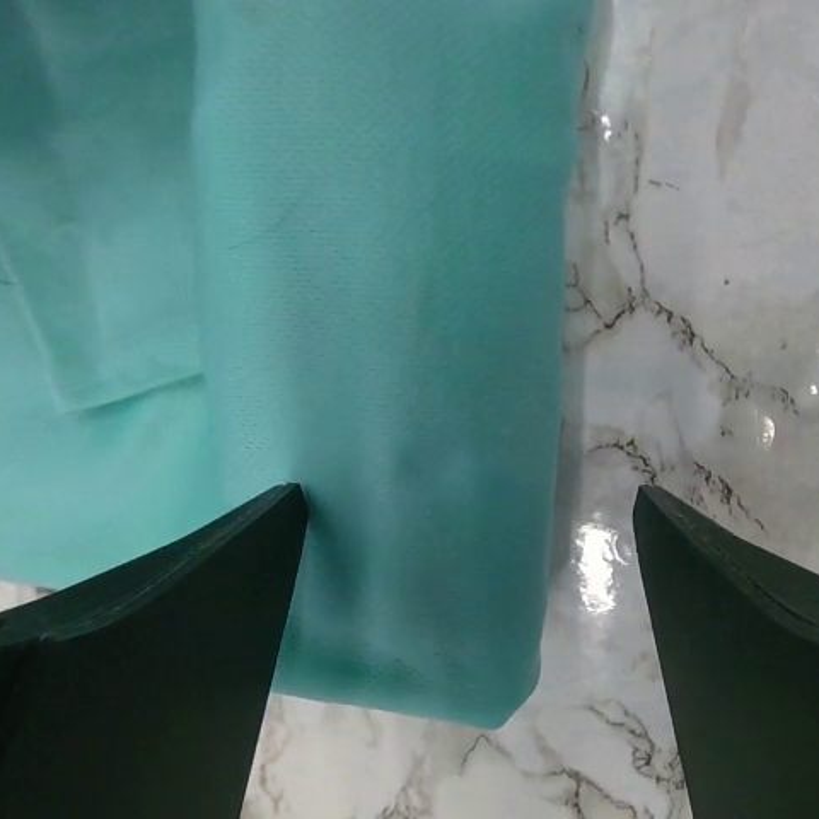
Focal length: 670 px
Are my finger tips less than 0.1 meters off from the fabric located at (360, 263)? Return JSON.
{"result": true}
